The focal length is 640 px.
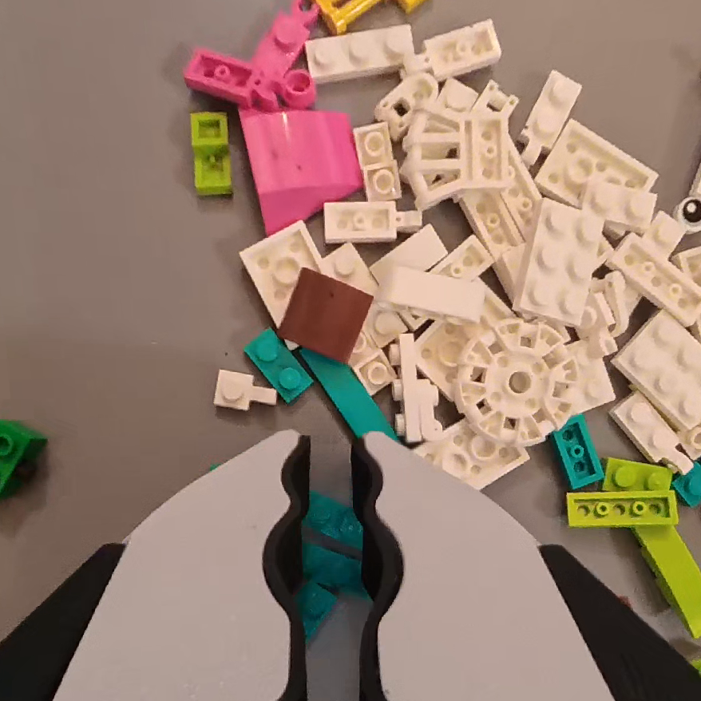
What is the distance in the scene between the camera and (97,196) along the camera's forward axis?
155mm

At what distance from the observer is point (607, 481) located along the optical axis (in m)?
0.150

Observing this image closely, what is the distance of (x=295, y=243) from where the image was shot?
15.3cm

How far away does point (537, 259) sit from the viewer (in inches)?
5.79

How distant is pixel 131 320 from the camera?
0.151 m

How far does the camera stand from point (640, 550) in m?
0.149

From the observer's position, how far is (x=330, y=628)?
14.3 centimetres

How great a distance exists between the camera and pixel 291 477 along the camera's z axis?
0.110 m

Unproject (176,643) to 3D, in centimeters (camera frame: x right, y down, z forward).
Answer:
(-2.1, 3.6, 7.3)

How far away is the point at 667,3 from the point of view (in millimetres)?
170

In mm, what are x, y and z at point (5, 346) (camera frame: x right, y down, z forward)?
(-79, 1, 148)
